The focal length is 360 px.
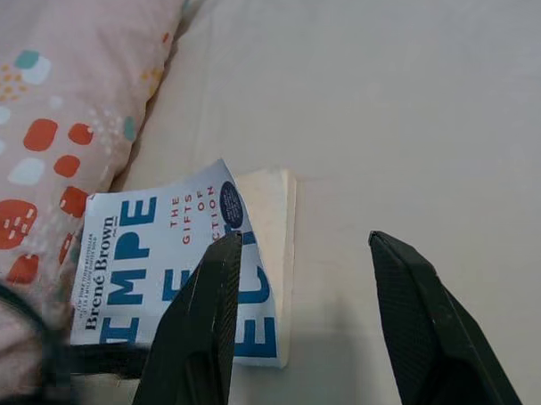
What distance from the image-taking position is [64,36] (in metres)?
0.374

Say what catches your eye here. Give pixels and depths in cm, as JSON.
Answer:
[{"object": "book", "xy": [168, 265], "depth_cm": 27.8}]

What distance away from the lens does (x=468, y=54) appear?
0.929 ft

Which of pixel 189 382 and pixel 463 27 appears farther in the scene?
pixel 463 27

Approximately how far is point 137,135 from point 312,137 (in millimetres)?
229

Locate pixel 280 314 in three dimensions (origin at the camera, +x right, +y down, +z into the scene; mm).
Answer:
(6, 70, 227)

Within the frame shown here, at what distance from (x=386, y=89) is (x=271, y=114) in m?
0.105

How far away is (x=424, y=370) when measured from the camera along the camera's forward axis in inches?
2.90

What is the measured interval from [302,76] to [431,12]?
13.0 cm

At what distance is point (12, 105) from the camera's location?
0.327 metres

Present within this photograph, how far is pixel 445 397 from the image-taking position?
0.238 feet

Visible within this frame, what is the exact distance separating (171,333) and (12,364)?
262 millimetres

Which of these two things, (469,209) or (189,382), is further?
(469,209)

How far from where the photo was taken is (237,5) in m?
0.485

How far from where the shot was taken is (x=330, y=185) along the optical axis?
0.880 ft

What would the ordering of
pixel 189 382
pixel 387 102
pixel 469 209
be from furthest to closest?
pixel 387 102
pixel 469 209
pixel 189 382

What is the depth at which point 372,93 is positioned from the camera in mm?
301

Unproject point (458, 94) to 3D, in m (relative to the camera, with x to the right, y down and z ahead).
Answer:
(0.140, -0.080, 0.266)
